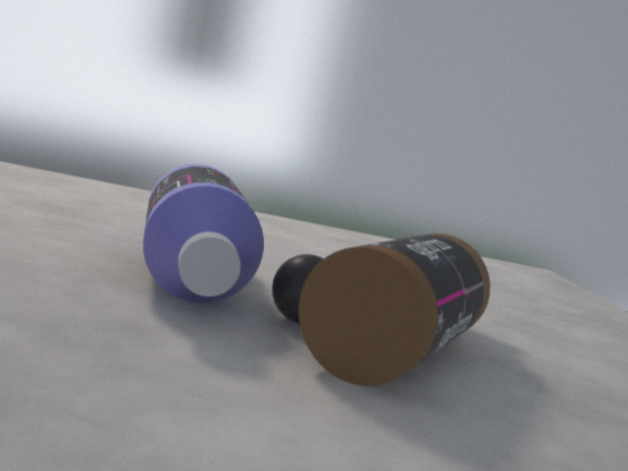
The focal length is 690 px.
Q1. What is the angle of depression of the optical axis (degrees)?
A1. 9

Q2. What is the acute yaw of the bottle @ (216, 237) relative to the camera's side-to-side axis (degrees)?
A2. 78

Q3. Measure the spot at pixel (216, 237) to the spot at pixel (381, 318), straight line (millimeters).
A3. 90

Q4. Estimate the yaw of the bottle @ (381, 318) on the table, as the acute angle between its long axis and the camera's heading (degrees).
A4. 25

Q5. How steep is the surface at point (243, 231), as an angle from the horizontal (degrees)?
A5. 58

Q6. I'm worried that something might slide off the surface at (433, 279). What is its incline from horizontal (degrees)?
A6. 46

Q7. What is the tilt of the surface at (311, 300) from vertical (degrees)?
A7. 0

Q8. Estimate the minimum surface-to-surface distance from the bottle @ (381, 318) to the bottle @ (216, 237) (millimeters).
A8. 35

